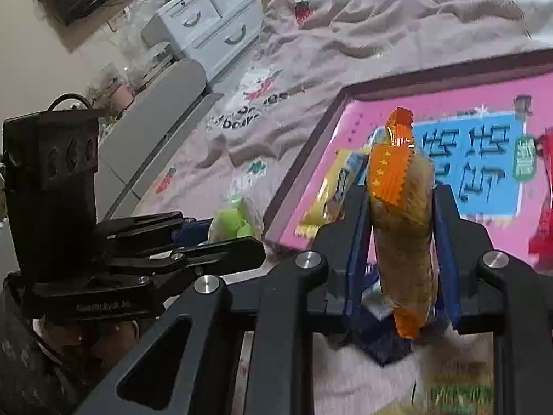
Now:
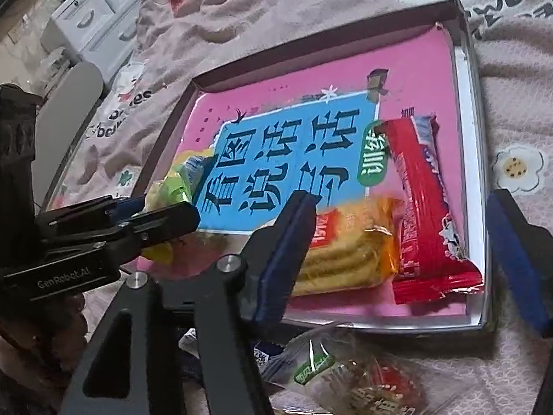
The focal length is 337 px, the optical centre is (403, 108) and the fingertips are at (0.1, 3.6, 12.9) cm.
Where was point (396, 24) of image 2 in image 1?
[536, 60]
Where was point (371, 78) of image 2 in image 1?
[517, 101]
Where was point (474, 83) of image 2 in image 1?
out of view
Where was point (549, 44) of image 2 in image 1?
out of view
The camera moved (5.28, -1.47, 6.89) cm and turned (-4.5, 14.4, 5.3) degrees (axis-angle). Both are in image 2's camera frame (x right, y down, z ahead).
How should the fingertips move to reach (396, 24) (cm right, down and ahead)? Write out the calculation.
Match in image 1: (536, 60)
Lens distortion: too large to triangulate
Estimated depth ≈ 27.3 cm
Right of the camera = (x - centre x) × depth / focal length = (396 - 403) × 27.3 / 337 = -0.6 cm
Down from the camera = (y - centre y) × depth / focal length = (24 - 108) × 27.3 / 337 = -6.8 cm
Offset = (right, down, depth) - fingertips = (-0.6, -6.8, 27.3) - (0.1, 3.6, 12.9) = (-0.7, -10.4, 14.4) cm
Between the fingers? no
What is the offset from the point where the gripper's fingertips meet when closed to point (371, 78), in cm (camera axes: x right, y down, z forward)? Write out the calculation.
Match in image 1: (517, 101)
Lens distortion: too large to triangulate
Estimated depth ≈ 26.5 cm
Right of the camera = (x - centre x) × depth / focal length = (371 - 403) × 26.5 / 337 = -2.5 cm
Down from the camera = (y - centre y) × depth / focal length = (78 - 108) × 26.5 / 337 = -2.4 cm
Offset = (right, down, depth) - fingertips = (-2.5, -2.4, 26.5) - (0.1, 3.6, 12.9) = (-2.6, -6.0, 13.6) cm
Between the fingers? no
